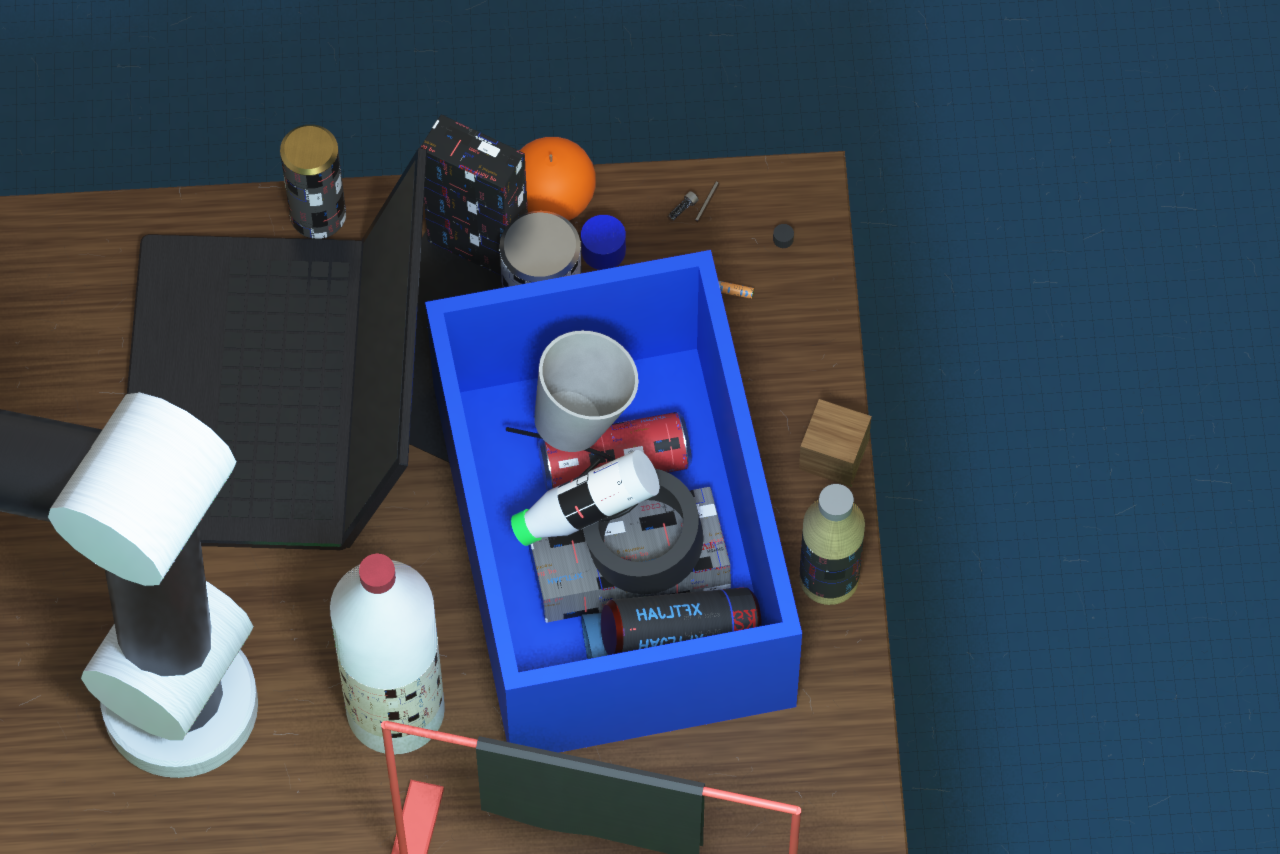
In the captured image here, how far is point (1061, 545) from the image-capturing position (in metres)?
4.99

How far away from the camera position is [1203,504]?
501.5 cm

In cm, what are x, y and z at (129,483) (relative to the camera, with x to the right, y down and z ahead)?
(-40.1, 4.4, 357.9)

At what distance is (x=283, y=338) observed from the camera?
4.22 metres

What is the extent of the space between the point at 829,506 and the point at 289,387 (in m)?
0.55

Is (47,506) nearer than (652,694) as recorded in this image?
Yes

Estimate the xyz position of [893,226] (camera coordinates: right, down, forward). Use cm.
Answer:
(28.7, -22.7, 516.3)

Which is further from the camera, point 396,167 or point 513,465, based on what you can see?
point 396,167

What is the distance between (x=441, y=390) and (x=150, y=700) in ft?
1.30

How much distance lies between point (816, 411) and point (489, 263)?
13.66 inches

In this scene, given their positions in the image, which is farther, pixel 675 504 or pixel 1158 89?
pixel 1158 89

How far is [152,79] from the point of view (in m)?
5.25

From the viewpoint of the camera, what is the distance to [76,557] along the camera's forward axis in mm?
4141

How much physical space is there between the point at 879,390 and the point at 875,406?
2.0 cm

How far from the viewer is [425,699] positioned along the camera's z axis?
13.045 ft

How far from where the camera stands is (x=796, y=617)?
3.93 m

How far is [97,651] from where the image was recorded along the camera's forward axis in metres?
3.94

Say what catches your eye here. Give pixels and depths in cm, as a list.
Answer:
- battery [736, 289]: 424.5 cm
- bolt [683, 205]: 428.4 cm
